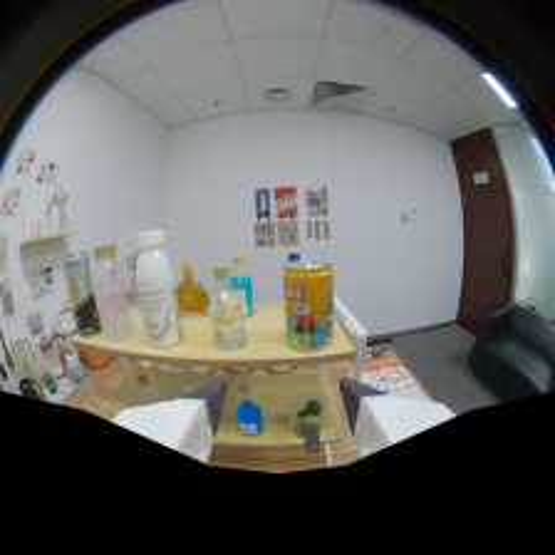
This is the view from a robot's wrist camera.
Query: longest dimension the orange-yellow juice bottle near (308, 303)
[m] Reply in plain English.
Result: I make the orange-yellow juice bottle near (308, 303) about 0.091m.
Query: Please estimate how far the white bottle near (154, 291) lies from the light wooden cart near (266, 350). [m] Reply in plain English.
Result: Roughly 0.150m in a straight line.
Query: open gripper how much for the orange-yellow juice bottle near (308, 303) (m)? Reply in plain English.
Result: About 0.050m, judging by the image.
